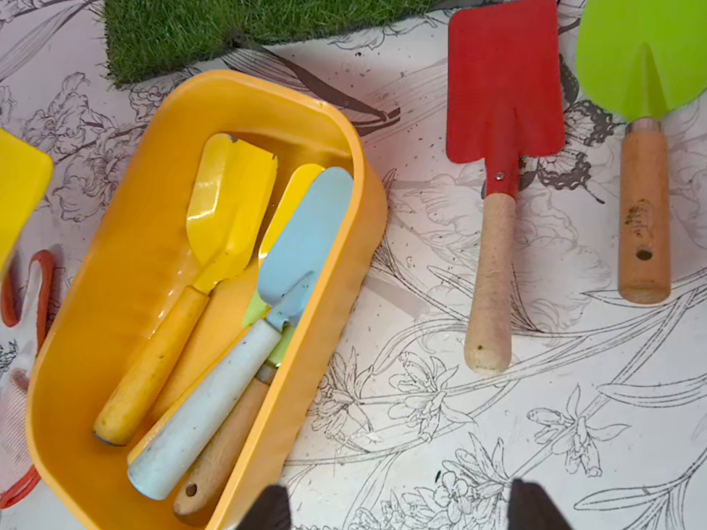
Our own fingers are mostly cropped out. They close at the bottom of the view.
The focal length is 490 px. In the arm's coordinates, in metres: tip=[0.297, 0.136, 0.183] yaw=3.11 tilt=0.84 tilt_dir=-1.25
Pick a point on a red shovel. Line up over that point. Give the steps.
Red shovel: pixel (502, 80)
Going straight down, the gripper lands at: (525, 444)
Offset right in the image ≈ 0.003 m
Offset up in the image ≈ 0.187 m
Image right, in the arm's axes = (cos(yaw), sin(yaw)) = (cos(3.11), sin(3.11)) = (-1.000, 0.032)
Image up, in the arm's axes = (-sin(yaw), cos(yaw)) = (-0.032, -1.000)
Move = offset right · image right + offset up · image up = 0.003 · (-1.000, 0.032) + 0.187 · (-0.032, -1.000) = (-0.009, -0.187) m
Target = tip + move = (0.297, 0.136) + (-0.009, -0.187) = (0.288, -0.051) m
Distance to move = √((-0.009)² + (-0.187)²) = 0.187 m
Lined up to begin with (within 0.02 m)? 0.187 ≥ 0.02, so no
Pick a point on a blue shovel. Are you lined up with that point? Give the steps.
Blue shovel: pixel (306, 231)
Going straight down, the gripper lands at: (525, 444)
Offset right in the image ≈ -0.118 m
Offset up in the image ≈ 0.110 m
Image right, in the arm's axes = (cos(yaw), sin(yaw)) = (cos(3.11), sin(3.11)) = (-1.000, 0.032)
Image up, in the arm's axes = (-sin(yaw), cos(yaw)) = (-0.032, -1.000)
Move = offset right · image right + offset up · image up = -0.118 · (-1.000, 0.032) + 0.110 · (-0.032, -1.000) = (0.114, -0.114) m
Target = tip + move = (0.297, 0.136) + (0.114, -0.114) = (0.411, 0.022) m
Distance to move = √(0.114² + (-0.114)²) = 0.161 m
Lined up (within 0.02 m)? 0.161 ≥ 0.02, so no
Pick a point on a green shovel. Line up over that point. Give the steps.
Green shovel: pixel (648, 20)
Going straight down, the gripper lands at: (525, 444)
Offset right in the image ≈ 0.084 m
Offset up in the image ≈ 0.204 m
Image right, in the arm's axes = (cos(yaw), sin(yaw)) = (cos(3.11), sin(3.11)) = (-1.000, 0.032)
Image up, in the arm's axes = (-sin(yaw), cos(yaw)) = (-0.032, -1.000)
Move = offset right · image right + offset up · image up = 0.084 · (-1.000, 0.032) + 0.204 · (-0.032, -1.000) = (-0.091, -0.201) m
Target = tip + move = (0.297, 0.136) + (-0.091, -0.201) = (0.206, -0.065) m
Distance to move = √((-0.091)² + (-0.201)²) = 0.221 m
Lined up to begin with (within 0.02 m)? 0.221 ≥ 0.02, so no
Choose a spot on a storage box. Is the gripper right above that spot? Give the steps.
Storage box: pixel (137, 231)
Going straight down, the gripper lands at: (525, 444)
Offset right in the image ≈ -0.229 m
Offset up in the image ≈ 0.116 m
Image right, in the arm's axes = (cos(yaw), sin(yaw)) = (cos(3.11), sin(3.11)) = (-1.000, 0.032)
Image up, in the arm's axes = (-sin(yaw), cos(yaw)) = (-0.032, -1.000)
Move = offset right · image right + offset up · image up = -0.229 · (-1.000, 0.032) + 0.116 · (-0.032, -1.000) = (0.225, -0.123) m
Target = tip + move = (0.297, 0.136) + (0.225, -0.123) = (0.522, 0.013) m
Distance to move = √(0.225² + (-0.123)²) = 0.256 m
Lined up (within 0.02 m)? 0.256 ≥ 0.02, so no
